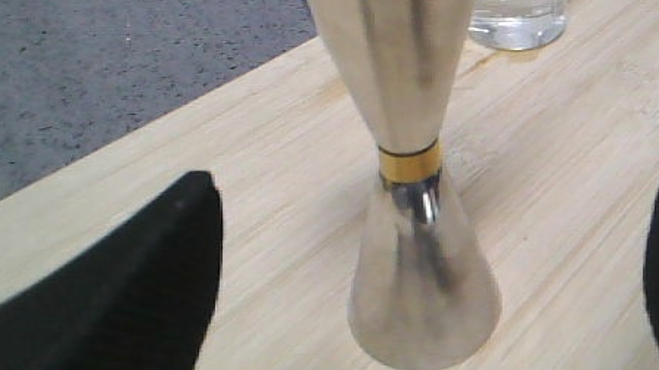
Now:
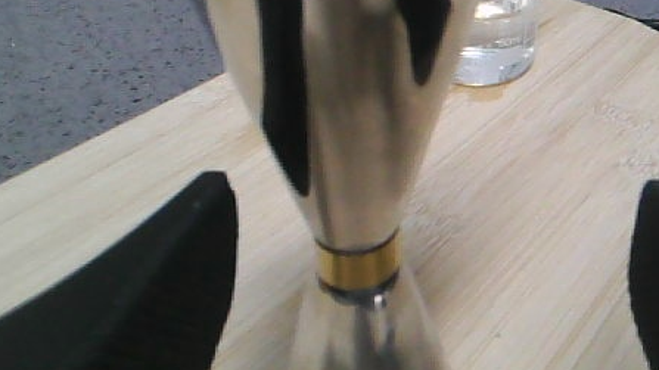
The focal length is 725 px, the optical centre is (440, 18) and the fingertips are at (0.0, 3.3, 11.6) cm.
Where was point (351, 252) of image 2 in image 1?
[403, 155]
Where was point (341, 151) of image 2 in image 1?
[391, 82]
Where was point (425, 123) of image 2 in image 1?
[449, 62]
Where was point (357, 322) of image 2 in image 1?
[409, 207]
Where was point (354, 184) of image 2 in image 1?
[402, 105]
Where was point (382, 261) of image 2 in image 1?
[425, 163]
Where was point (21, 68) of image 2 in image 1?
[137, 44]
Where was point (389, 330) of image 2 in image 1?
[432, 215]
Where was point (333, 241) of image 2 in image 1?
[391, 146]
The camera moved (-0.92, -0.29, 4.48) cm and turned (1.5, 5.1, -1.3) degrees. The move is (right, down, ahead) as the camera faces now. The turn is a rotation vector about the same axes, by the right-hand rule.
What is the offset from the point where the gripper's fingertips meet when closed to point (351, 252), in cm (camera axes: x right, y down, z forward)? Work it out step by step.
Same point in image 1: (403, 155)
Lens distortion: small
Without the rotation = (403, 155) rotated by (-1.5, -5.1, 1.3) degrees = (334, 174)
Disparity in y = 174 - 252 = -78 px
Pixels from centre = 174 - 18 = 156 px
Depth = (focal length * move down - pixels from centre * move ahead) / disparity = (725 * (-0.29) - 156 * 4.48) / (-78) = (-210.25 - 698.88) / (-78) = -909.13 / (-78) = 11.7 cm
Right of the camera = (x - centre x) * depth / focal length = (351 - 440) * 11.7 / 725 = -1.4 cm
Down from the camera = (y - centre y) * depth / focal length = (252 - 18) * 11.7 / 725 = 3.8 cm
Offset = (right, down, depth) - fingertips = (-1.4, 3.8, 11.7) - (0.0, 3.3, 11.6) = (-1.4, 0.5, 0.1) cm
Between the fingers? yes
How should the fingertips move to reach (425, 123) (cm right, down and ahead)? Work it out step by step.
Same point in image 1: (449, 62)
Lens distortion: small
Without the rotation = (449, 62) rotated by (-1.5, -5.1, 1.3) degrees = (383, 81)
Disparity in x = 383 - 425 = -42 px
Pixels from centre = 383 - 440 = -57 px
Depth = (focal length * move right - pixels from centre * move ahead) / disparity = (725 * (-0.92) - (-57) * 4.48) / (-42) = (-667 - (-255.36)) / (-42) = -411.64 / (-42) = 9.8 cm
Right of the camera = (x - centre x) * depth / focal length = (425 - 440) * 9.8 / 725 = -0.2 cm
Down from the camera = (y - centre y) * depth / focal length = (123 - 18) * 9.8 / 725 = 1.4 cm
Offset = (right, down, depth) - fingertips = (-0.2, 1.4, 9.8) - (0.0, 3.3, 11.6) = (-0.2, -1.9, -1.8) cm
Between the fingers? no
